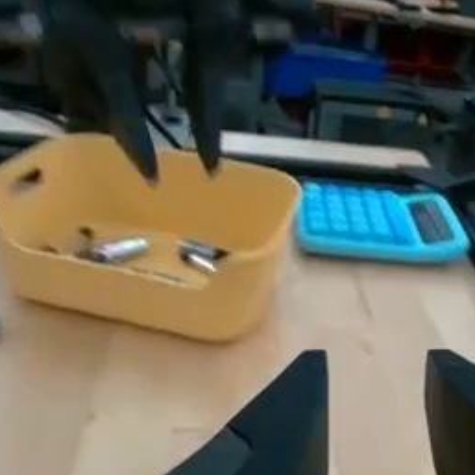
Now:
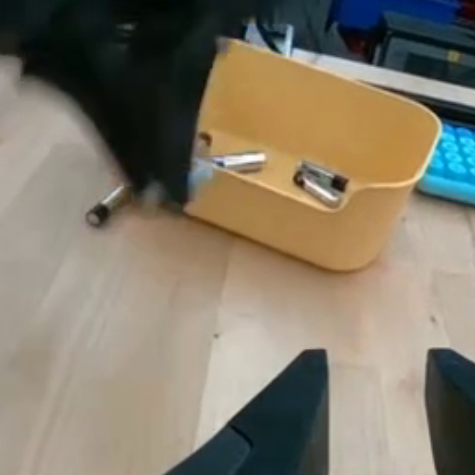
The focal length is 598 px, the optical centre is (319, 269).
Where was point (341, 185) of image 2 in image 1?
[222, 258]
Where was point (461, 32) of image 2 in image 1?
[392, 88]
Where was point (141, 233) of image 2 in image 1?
[19, 332]
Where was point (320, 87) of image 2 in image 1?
[196, 169]
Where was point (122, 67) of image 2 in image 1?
moved
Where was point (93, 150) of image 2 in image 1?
out of view
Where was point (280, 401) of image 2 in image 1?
on the gripper
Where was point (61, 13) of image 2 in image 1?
moved
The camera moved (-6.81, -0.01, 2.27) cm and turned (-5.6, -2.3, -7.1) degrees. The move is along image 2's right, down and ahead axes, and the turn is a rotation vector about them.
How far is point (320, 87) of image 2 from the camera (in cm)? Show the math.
Match in image 1: (196, 169)
Lens distortion: small
With the camera's turn undone = (196, 169) rotated by (5.6, 2.3, 7.1) degrees = (235, 95)
Disparity in x = 235 - 320 = -85 px
Pixels from centre = 235 - 319 = -84 px
Depth = (focal length · move right - pixels from centre · move ahead) / disparity = (598 · (-6.81) - (-84) · 2.27) / (-85) = (-4072.38 - (-190.68)) / (-85) = -3881.7 / (-85) = 45.7 cm
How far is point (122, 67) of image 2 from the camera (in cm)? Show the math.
Match in image 1: it moved, so can't triangulate
Depth ≈ 23.5 cm
